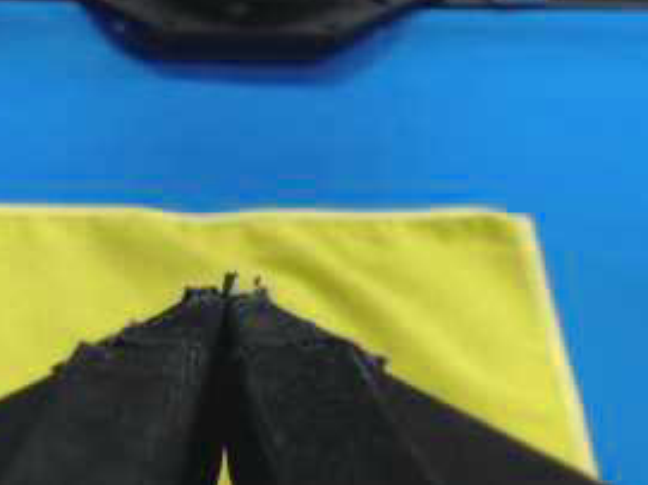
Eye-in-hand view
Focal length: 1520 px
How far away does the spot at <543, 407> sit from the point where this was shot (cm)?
Somewhere near 54.6 cm.
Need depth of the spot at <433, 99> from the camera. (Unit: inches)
Estimated at 28.1 in.
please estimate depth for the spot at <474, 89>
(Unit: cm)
I'd say 72.1 cm.
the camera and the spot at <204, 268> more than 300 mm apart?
Yep
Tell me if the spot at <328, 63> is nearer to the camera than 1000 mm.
Yep
